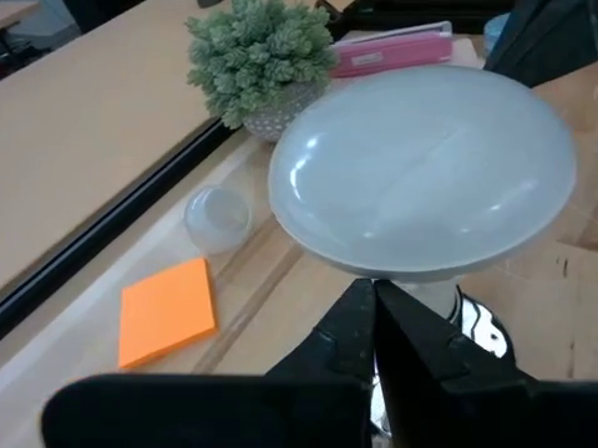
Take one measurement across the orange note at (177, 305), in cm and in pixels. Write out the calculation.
Actual size ~ 7.4 cm
Opposite edges: (120, 331), (209, 292)
Size in the image = sqrt((209 - 120)**2 + (331 - 292)**2) = 97 px
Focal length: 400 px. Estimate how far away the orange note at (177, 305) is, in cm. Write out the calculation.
Depth = focal length * actual size / size in the image = 400 * 7.4 / 97 = 30.5 cm
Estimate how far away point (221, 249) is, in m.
0.34
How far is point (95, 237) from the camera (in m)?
0.39
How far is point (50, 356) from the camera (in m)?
0.32
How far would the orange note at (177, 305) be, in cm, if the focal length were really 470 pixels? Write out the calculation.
Depth = focal length * actual size / size in the image = 470 * 7.4 / 97 = 35.9 cm
